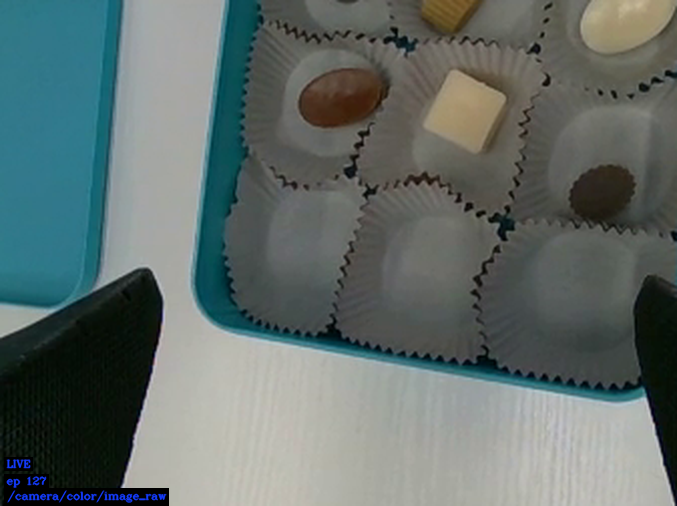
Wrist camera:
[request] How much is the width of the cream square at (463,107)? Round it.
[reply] 3 cm
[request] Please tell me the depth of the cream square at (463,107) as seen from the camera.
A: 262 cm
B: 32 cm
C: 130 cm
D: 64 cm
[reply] B: 32 cm
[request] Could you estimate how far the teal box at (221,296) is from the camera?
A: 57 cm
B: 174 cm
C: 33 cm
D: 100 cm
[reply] C: 33 cm
